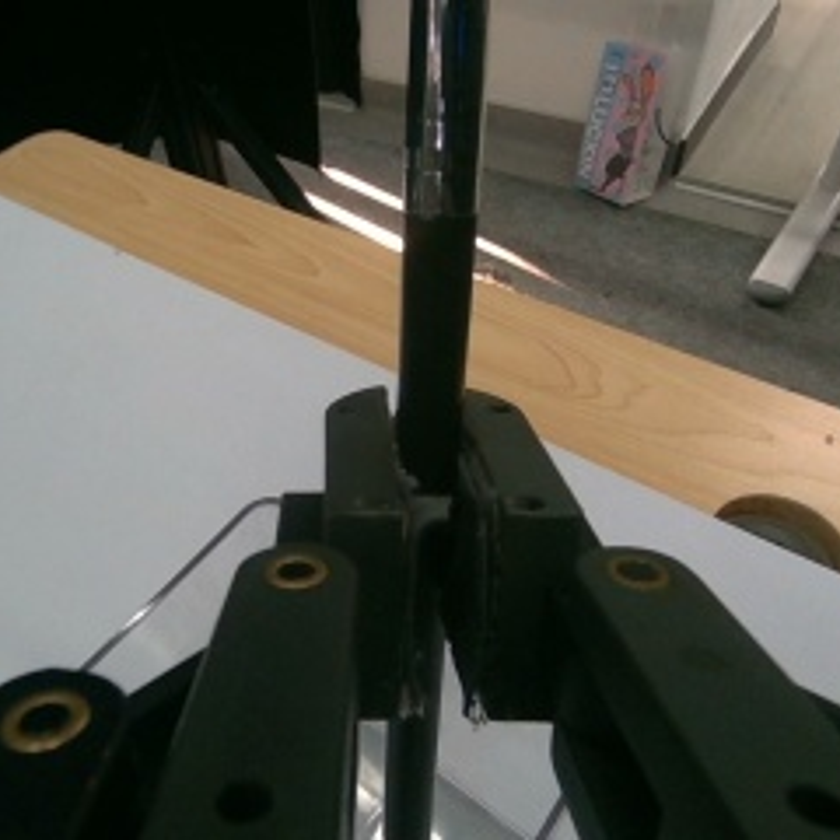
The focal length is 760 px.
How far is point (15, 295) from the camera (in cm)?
40.1
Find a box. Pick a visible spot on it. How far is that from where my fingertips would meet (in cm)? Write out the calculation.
Where the fingertips would meet: pixel (405, 463), depth ~ 11.2 cm
Box: pixel (621, 152), depth ~ 143.8 cm
Forward = object depth - fingertip depth = 143.8 - 11.2 = 132.6 cm
Right of the fingertips ~ 51.5 cm
Down from the fingertips ~ -51.3 cm
Straight-line distance = sqrt(forward**2 + right**2 + down**2) = sqrt(132.6**2 + 51.5**2 + (-51.3)**2) = 151.2 cm
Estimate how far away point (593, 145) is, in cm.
147.1
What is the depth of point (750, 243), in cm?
139.9
